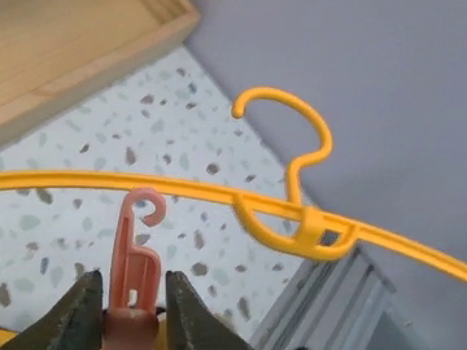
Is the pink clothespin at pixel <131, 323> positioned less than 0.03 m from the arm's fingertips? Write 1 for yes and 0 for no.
1
